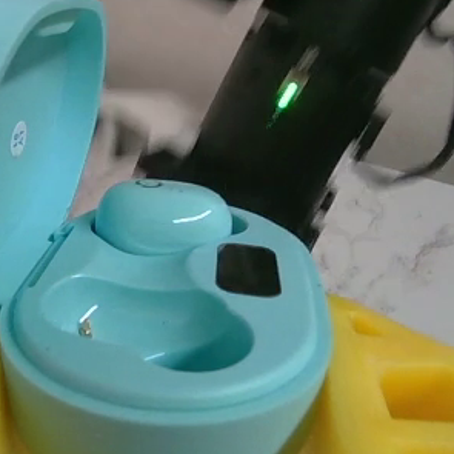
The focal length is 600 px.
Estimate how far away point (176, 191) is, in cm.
9.6
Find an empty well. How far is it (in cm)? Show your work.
Location: (136, 325)
Opposite edges: (46, 314), (251, 338)
Apparent size = sqrt((251 - 46)^2 + (338 - 314)^2) = 206 px
Physical size ≈ 2.6 cm
Distance from the camera = focal length * physical size / apparent size = 600 * 2.6 / 206 = 7.6 cm
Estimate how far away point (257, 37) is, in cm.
21.3
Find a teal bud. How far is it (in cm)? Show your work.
Location: (162, 216)
Opposite edges: (94, 217), (231, 217)
Apparent size = 231 - 94 = 137 px
Physical size ≈ 2.2 cm
Distance from the camera = focal length * physical size / apparent size = 600 * 2.2 / 137 = 9.6 cm
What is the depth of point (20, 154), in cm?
9.5
